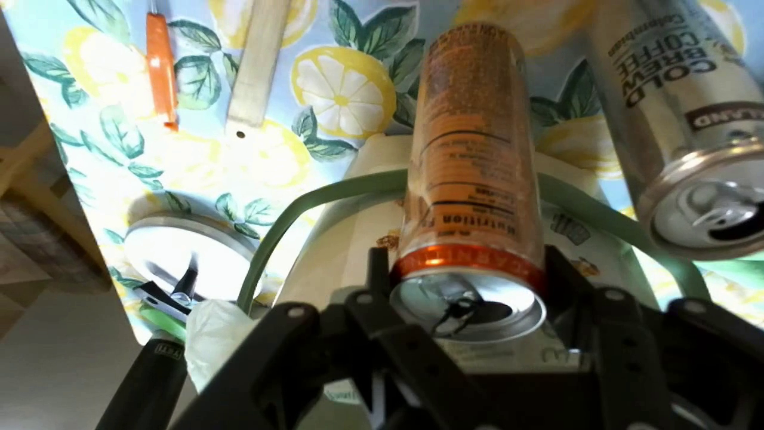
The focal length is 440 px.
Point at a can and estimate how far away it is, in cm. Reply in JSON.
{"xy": [468, 266], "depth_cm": 13.5}
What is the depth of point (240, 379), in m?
0.091
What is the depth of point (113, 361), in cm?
135.8
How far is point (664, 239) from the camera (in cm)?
16.8
